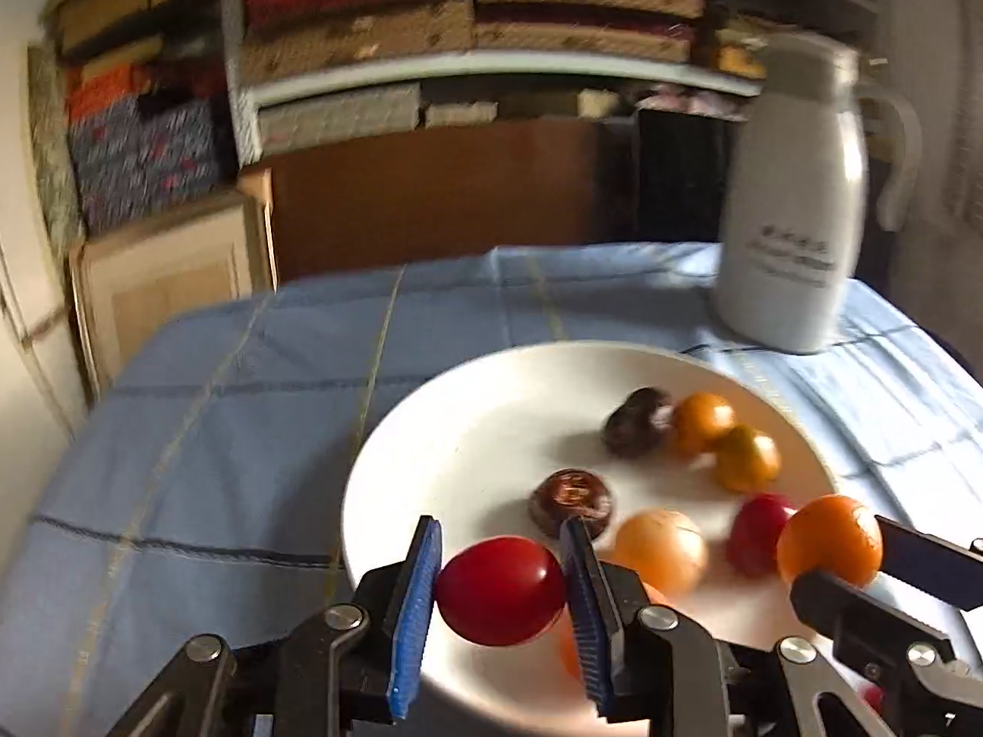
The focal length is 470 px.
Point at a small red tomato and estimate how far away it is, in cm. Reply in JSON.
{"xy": [499, 592], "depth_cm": 9.8}
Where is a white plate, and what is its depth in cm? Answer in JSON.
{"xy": [465, 448], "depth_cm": 27.5}
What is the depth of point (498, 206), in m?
1.027
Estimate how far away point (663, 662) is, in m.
0.069
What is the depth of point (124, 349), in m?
0.945
